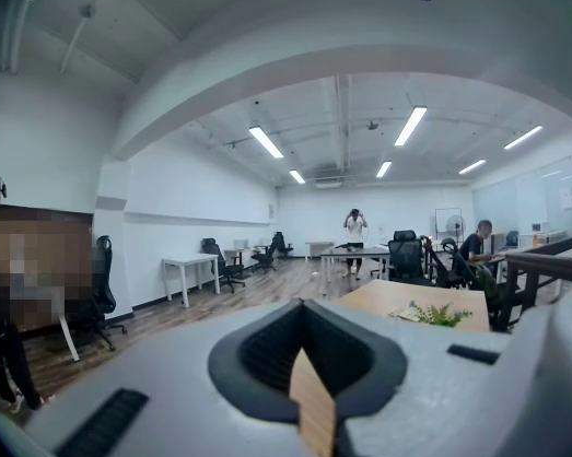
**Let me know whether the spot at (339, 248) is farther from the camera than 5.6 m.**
no

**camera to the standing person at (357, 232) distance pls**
About 3.34 m from the camera.

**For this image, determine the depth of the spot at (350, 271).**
Estimated at 3.52 m.

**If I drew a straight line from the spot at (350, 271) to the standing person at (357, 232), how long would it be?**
I'd say 0.93 m.

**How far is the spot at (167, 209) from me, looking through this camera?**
Looks like 2.46 m.

